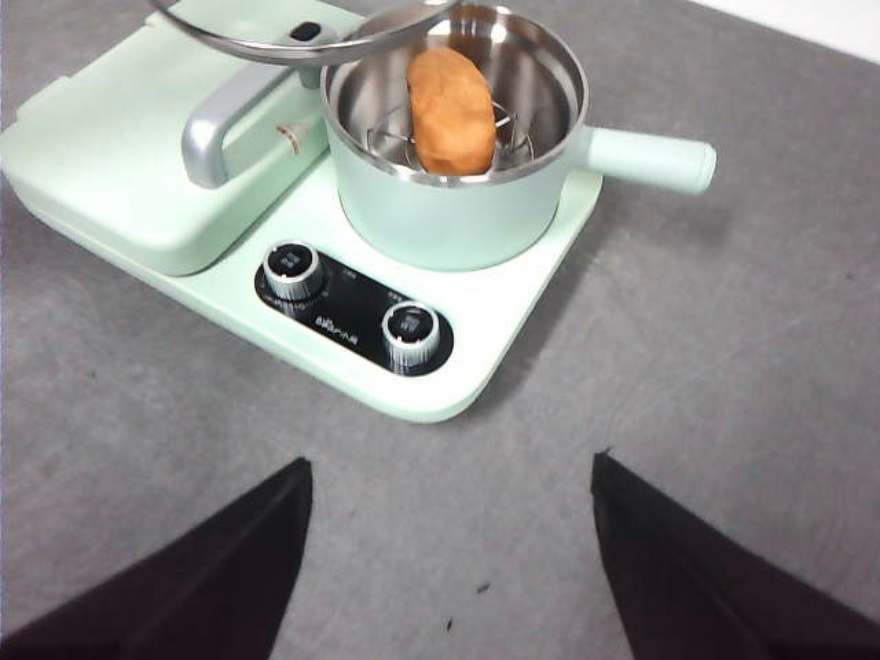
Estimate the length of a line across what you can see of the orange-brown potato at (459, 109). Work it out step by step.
Physical span ≈ 4.7 cm
Opposite edges: (412, 114), (492, 107)
Span in pixels = sqrt((492 - 412)^2 + (114 - 107)^2) = 80 px
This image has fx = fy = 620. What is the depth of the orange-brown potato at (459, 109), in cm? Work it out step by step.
Distance = focal length * physical span / span in pixels = 620 * 4.7 / 80 = 36.4 cm
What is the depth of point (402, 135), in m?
0.417
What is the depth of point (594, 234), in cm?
49.2
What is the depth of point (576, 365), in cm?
43.2
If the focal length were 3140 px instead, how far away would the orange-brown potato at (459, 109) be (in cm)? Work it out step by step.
Distance = focal length * physical span / span in pixels = 3140 * 4.7 / 80 = 184.5 cm
